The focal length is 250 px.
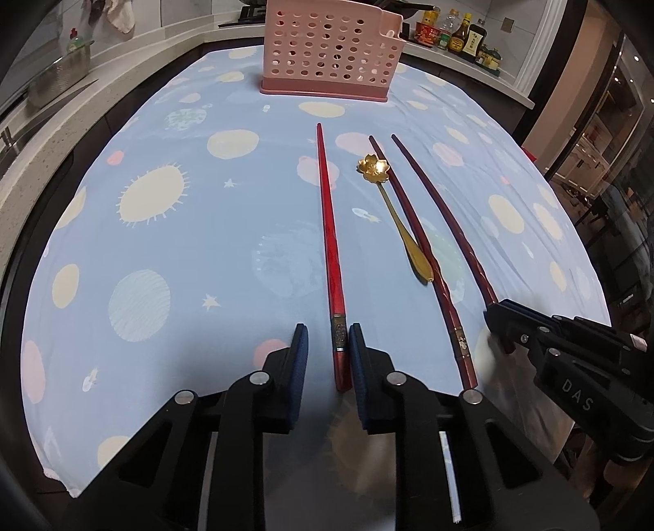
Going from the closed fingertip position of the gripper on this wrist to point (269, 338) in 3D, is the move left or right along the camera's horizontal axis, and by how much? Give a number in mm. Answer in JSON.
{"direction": "left", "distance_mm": 29}

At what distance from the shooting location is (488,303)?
15.2 centimetres

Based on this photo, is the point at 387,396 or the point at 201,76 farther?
the point at 201,76

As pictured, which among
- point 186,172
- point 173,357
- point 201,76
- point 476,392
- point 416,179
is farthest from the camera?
point 201,76

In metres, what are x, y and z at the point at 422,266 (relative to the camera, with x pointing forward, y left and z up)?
(0.155, -0.061, -0.001)

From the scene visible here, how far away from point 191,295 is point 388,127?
0.265m

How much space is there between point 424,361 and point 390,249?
0.075 metres

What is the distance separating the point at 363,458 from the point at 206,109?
350 mm

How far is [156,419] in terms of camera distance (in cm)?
5.1

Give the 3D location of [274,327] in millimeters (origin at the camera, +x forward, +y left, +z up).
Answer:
(126, 28, -32)

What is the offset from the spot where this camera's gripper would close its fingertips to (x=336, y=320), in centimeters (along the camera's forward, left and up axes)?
(0.0, -0.5, 0.5)

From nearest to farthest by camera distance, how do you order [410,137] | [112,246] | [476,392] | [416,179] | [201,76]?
[476,392], [112,246], [416,179], [410,137], [201,76]

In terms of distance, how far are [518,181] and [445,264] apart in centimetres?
24.4

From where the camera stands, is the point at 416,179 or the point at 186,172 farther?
the point at 416,179

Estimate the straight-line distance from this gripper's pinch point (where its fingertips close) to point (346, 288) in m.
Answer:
0.027

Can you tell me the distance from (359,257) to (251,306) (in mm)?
71

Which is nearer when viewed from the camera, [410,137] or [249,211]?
[249,211]

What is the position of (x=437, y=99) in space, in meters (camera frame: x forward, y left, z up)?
(0.374, -0.212, 0.318)

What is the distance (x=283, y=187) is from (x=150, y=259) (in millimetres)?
108

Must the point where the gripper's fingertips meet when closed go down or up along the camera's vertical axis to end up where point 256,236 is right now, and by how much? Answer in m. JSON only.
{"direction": "up", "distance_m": 0.053}

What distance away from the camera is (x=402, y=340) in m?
0.132

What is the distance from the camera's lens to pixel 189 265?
0.136 meters

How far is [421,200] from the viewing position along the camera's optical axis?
195mm

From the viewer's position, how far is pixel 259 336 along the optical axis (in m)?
0.122

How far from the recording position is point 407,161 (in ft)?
0.729

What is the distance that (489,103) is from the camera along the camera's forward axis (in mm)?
715

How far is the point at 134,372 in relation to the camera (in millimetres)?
97
